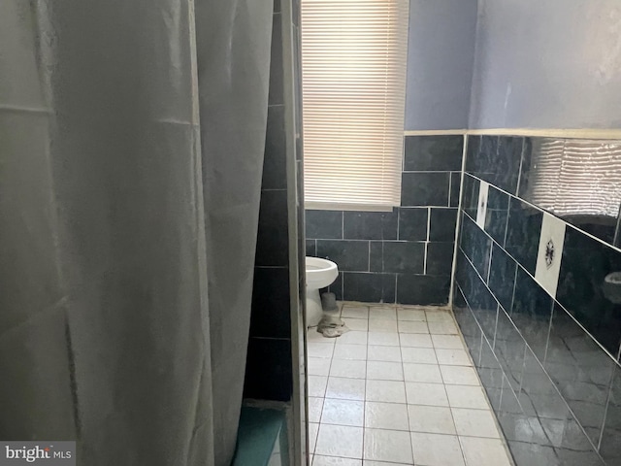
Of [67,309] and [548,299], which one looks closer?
[67,309]

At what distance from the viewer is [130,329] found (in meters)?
0.59

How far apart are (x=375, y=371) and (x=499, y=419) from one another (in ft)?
2.07

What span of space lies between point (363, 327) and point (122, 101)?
2416 mm

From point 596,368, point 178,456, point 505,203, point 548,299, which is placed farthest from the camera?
point 505,203

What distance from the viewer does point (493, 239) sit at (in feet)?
6.57

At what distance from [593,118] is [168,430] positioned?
1232 mm

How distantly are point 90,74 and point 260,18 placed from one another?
534mm

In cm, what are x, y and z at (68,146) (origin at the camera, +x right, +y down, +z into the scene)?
(-26, -9, 47)

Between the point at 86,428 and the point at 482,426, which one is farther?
the point at 482,426

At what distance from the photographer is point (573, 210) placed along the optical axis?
1225mm

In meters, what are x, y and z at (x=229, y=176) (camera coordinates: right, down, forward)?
(-0.17, -0.12, 0.89)

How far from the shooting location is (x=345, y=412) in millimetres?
1962

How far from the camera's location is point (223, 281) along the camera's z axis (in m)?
0.93

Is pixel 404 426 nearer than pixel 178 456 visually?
No

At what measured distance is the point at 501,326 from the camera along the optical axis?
1.87m

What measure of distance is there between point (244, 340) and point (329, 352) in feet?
4.95

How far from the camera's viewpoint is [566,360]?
1.26 metres

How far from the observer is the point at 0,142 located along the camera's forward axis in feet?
1.30

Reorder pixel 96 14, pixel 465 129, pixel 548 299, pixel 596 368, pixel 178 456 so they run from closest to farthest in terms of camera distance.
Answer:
pixel 96 14 → pixel 178 456 → pixel 596 368 → pixel 548 299 → pixel 465 129

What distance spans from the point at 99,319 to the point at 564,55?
1.47m

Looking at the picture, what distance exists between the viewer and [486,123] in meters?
2.22

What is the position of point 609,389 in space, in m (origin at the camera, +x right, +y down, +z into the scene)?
(0.71, 0.37, 1.03)
